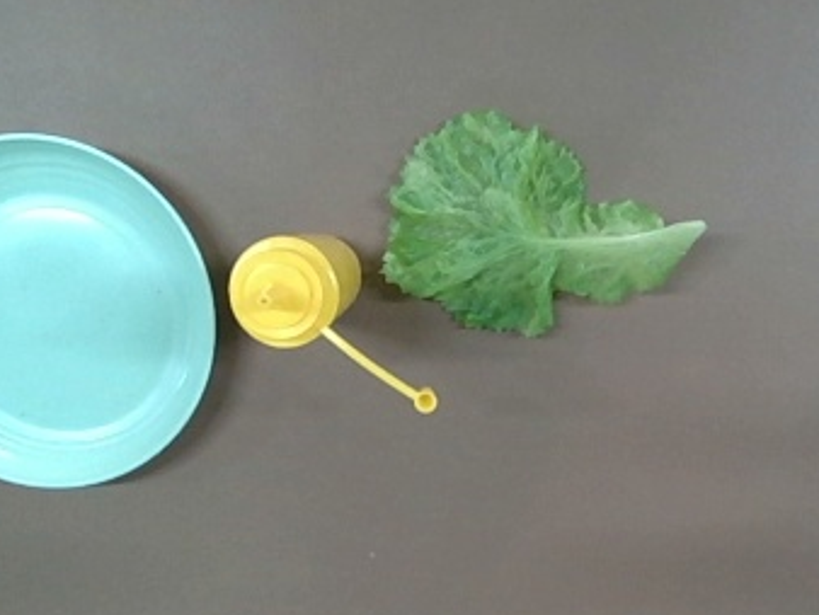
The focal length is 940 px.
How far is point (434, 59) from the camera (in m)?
0.52
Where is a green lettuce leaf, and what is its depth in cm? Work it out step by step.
Position in the image: (497, 228)
Edges: (403, 171), (624, 297)
Apparent size = sqrt((624 - 403)^2 + (297 - 171)^2) = 254 px
Real size ≈ 14.2 cm
Depth = focal length * real size / apparent size = 940 * 14.2 / 254 = 52.6 cm
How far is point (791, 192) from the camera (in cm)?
53.0
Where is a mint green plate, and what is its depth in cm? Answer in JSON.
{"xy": [35, 289], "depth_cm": 53.9}
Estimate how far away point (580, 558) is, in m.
0.58
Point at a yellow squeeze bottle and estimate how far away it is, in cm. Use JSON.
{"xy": [294, 284], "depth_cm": 39.5}
